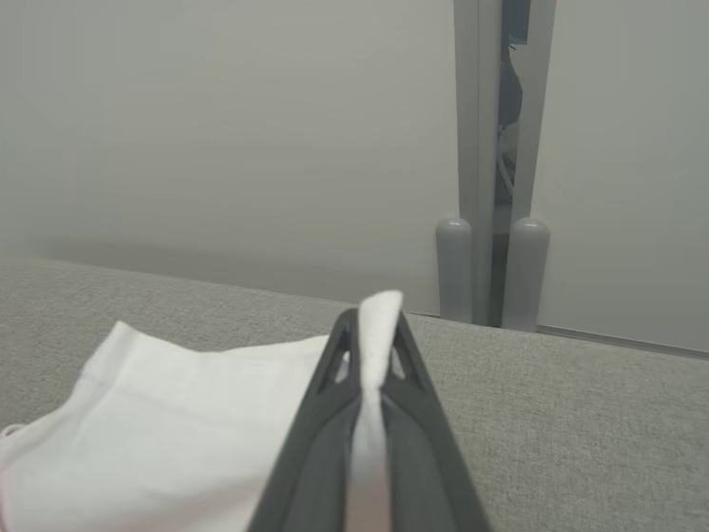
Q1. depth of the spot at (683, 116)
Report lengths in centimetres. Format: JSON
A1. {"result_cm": 34}

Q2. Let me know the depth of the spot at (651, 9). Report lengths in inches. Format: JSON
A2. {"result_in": 12}

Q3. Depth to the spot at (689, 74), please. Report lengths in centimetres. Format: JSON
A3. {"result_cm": 32}

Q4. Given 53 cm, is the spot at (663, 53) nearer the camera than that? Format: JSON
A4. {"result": true}

